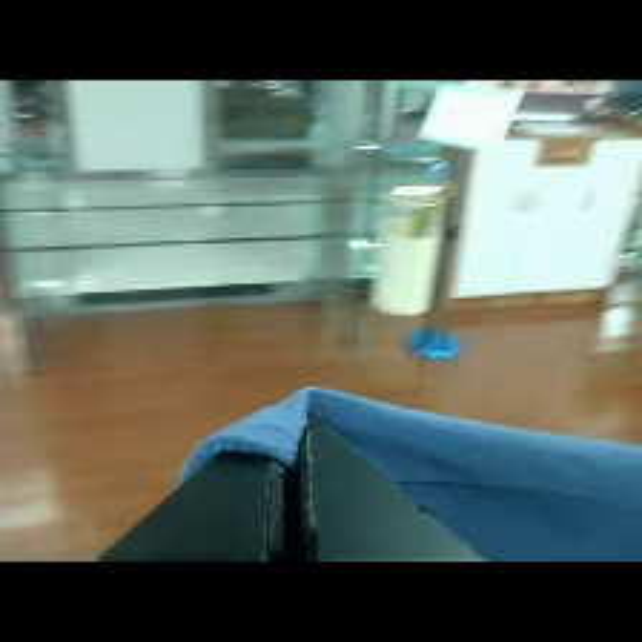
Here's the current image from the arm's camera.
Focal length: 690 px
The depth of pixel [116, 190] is 1.93 m.
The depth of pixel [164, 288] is 2.09 m.
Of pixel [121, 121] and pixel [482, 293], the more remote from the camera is pixel [482, 293].
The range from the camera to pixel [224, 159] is 1.96 m.
